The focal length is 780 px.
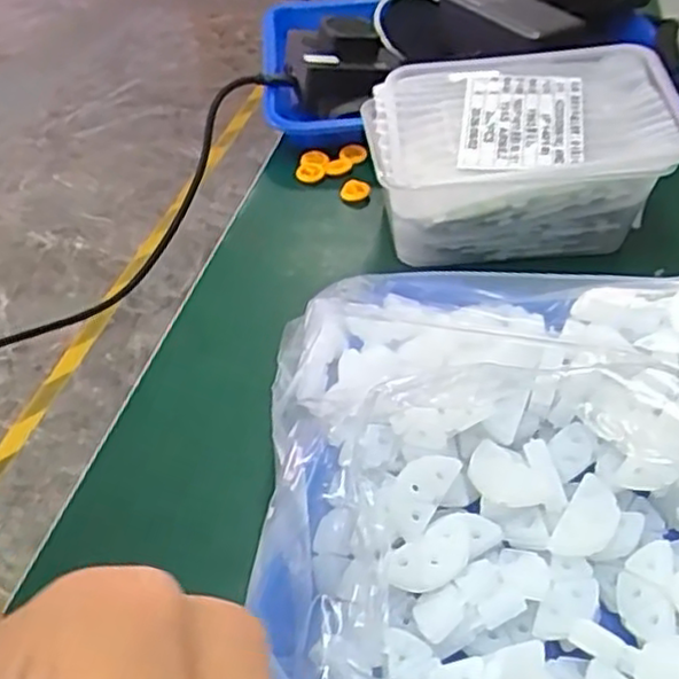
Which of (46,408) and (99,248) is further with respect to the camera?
(99,248)

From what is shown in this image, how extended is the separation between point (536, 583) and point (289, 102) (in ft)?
1.438

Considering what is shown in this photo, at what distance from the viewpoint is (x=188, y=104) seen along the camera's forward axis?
81.01 inches

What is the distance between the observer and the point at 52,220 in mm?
1685

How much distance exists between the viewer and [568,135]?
17.67 inches

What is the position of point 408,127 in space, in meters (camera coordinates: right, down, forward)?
(0.042, -0.127, 0.471)

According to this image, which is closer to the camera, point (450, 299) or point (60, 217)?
point (450, 299)

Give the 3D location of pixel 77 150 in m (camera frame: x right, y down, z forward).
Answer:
(-0.620, -0.446, 1.866)

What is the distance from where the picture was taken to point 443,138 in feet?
1.512

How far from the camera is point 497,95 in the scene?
481 mm

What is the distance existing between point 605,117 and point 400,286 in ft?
0.568

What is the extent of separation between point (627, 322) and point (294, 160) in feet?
0.957

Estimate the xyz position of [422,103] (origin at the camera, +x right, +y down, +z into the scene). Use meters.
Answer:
(0.051, -0.145, 0.481)

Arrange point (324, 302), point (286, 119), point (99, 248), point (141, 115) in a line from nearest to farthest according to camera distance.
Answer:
point (324, 302), point (286, 119), point (99, 248), point (141, 115)

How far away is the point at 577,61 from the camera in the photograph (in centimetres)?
49.0

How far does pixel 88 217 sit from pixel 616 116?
1.419 m

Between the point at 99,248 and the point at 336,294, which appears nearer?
the point at 336,294

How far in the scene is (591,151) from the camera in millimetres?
437

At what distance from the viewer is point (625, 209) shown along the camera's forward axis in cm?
44.5

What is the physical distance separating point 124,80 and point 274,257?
1.928 metres

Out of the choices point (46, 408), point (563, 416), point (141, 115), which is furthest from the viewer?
point (141, 115)

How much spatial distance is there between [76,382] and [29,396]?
78mm

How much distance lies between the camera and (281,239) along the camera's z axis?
50.7 centimetres
